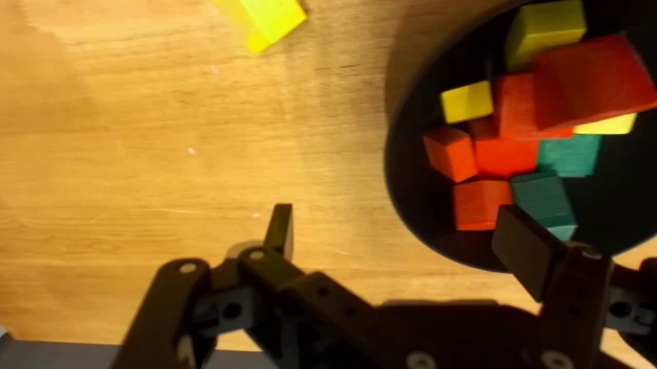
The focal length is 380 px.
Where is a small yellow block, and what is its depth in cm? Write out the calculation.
Pixel: (466, 100)
Endpoints: (464, 86), (471, 119)
Apparent size = √((471 − 464)² + (119 − 86)²) = 34 px
Real size ≈ 2.0 cm
Depth = focal length × real size ÷ apparent size = 380 × 2.0 ÷ 34 = 22.4 cm
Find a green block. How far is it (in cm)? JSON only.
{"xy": [566, 155], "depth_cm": 23.2}
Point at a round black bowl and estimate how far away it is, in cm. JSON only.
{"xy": [612, 196], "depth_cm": 23.1}
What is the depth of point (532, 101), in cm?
20.7
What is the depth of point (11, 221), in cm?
37.4
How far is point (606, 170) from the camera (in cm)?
23.8
